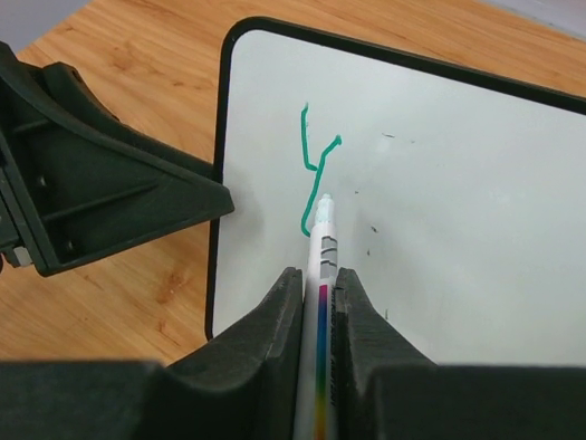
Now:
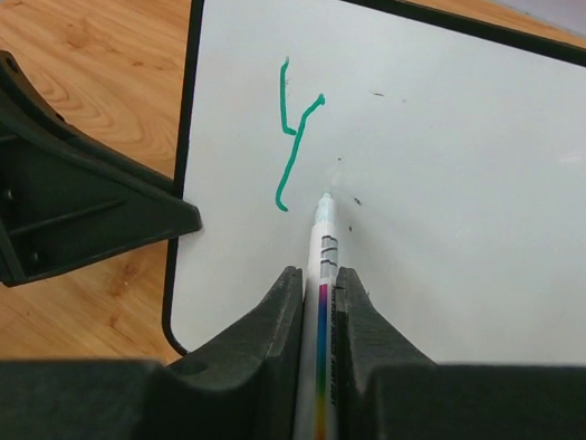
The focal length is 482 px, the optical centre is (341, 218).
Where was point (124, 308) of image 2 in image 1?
[170, 315]
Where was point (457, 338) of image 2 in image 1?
[466, 353]
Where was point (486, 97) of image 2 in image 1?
[486, 140]
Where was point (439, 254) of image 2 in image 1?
[447, 277]
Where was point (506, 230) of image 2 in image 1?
[507, 258]
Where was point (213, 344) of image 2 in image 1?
on the gripper
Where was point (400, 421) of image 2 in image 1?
on the gripper
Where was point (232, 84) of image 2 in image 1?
[260, 125]
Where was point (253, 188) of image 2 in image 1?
[280, 215]
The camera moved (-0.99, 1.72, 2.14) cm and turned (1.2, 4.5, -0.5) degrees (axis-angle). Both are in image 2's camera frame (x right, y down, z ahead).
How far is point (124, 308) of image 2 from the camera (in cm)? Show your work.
Match in image 1: (170, 315)
Lens distortion: small
Without the rotation = (170, 315) rotated by (-1.2, -4.5, 0.5) degrees = (124, 327)
Disparity in y = 327 − 308 = 19 px
Pixels from centre = 327 − 218 = 109 px
Depth = (focal length × move down − pixels from centre × move ahead) ÷ disparity = (482 × 1.72 − 109 × 2.14) ÷ 19 = (829.04 − 233.26) ÷ 19 = 595.78 ÷ 19 = 31.4 cm
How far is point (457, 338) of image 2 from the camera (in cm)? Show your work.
Match in image 1: (466, 353)
Lens distortion: small
Without the rotation = (466, 353) rotated by (-1.2, -4.5, 0.5) degrees = (426, 362)
Disparity in x = 426 − 457 = -31 px
Pixels from centre = 426 − 341 = 85 px
Depth = (focal length × move right − pixels from centre × move ahead) ÷ disparity = (482 × (-0.99) − 85 × 2.14) ÷ (-31) = (-477.18 − 181.9) ÷ (-31) = -659.08 ÷ (-31) = 21.3 cm
